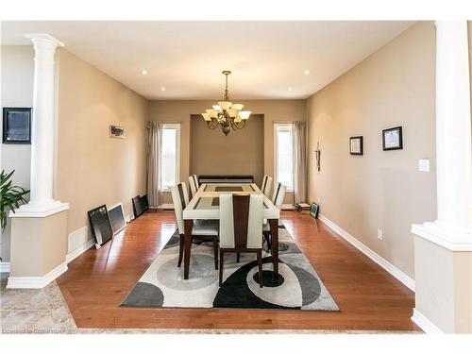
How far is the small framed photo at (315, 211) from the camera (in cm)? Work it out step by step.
Opposite edges: (316, 202), (313, 217)
Physical size ≈ 33.4 cm
Size in pixels = √((316 − 313)² + (217 − 202)²) = 15 px
Focal length ≈ 260 px
Distance from the camera = focal length × physical size / size in pixels = 260 × 33.4 / 15 = 578.9 cm
